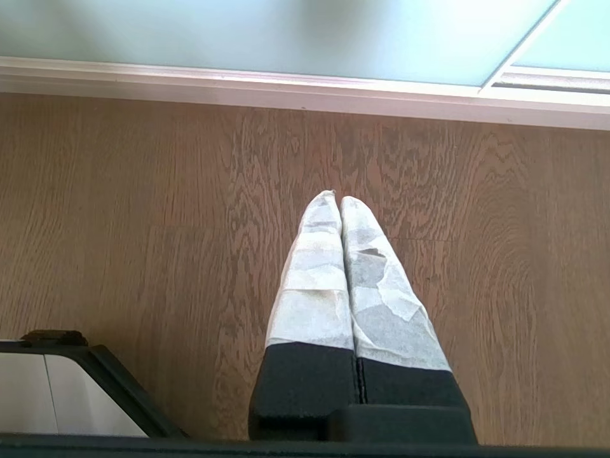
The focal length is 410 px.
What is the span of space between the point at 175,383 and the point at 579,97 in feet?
2.76

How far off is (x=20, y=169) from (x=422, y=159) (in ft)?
2.38

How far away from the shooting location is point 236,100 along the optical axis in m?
0.74

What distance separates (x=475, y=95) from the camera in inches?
27.73

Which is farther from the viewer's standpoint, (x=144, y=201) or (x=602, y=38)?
(x=144, y=201)

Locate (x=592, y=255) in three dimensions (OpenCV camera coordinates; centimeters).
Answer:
(52.2, 4.8, 74.1)

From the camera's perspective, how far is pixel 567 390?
2.288 ft

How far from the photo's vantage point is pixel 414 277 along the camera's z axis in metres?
0.71

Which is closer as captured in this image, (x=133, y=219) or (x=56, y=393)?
(x=56, y=393)

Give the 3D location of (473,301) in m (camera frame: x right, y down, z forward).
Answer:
(0.293, 0.125, 0.711)

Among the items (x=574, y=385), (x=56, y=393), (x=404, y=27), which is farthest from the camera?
(x=574, y=385)

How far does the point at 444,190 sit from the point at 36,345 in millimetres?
652

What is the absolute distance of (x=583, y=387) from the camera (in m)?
0.70

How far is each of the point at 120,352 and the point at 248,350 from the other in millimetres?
212

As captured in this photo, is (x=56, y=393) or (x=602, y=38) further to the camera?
(x=602, y=38)

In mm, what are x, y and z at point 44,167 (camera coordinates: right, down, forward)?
(-467, -110, 718)

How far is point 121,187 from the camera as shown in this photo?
719 mm

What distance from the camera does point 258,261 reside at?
2.314ft

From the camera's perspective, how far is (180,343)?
67.5cm

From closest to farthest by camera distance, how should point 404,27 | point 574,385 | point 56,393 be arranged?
point 56,393 → point 404,27 → point 574,385

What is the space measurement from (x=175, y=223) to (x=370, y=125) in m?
0.40

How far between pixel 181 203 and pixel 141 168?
100mm

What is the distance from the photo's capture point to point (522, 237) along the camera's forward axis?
736mm
